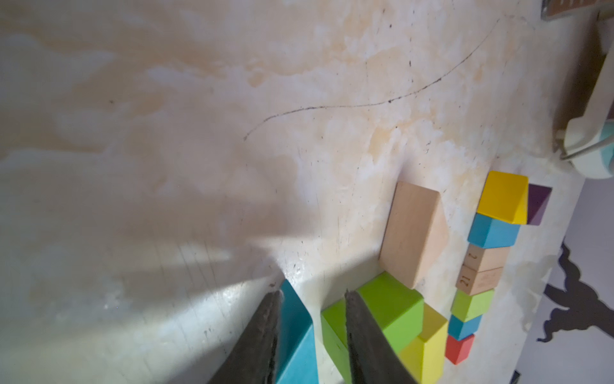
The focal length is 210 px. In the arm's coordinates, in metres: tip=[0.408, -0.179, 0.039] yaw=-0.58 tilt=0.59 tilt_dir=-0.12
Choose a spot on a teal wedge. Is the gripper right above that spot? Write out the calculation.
Teal wedge: pixel (296, 332)
Going straight down, the gripper lands at: (297, 289)
Gap right in the picture ≈ -0.007 m
Gap up in the picture ≈ -0.009 m
Picture right, in the arm's axes = (cos(yaw), sin(yaw)) = (cos(-0.58), sin(-0.58)) = (0.836, -0.548)
Picture up, in the arm's axes = (-sin(yaw), cos(yaw)) = (0.548, 0.836)
Move = gap right × picture right + gap up × picture up = -0.007 × (0.836, -0.548) + (-0.009) × (0.548, 0.836) = (-0.011, -0.004) m
Target = tip + move = (0.408, -0.179) + (-0.011, -0.004) = (0.397, -0.183) m
Length of the move = √((-0.011)² + (-0.004)²) = 0.012 m
Lined up (within 0.02 m)? 0.012 < 0.02, so yes
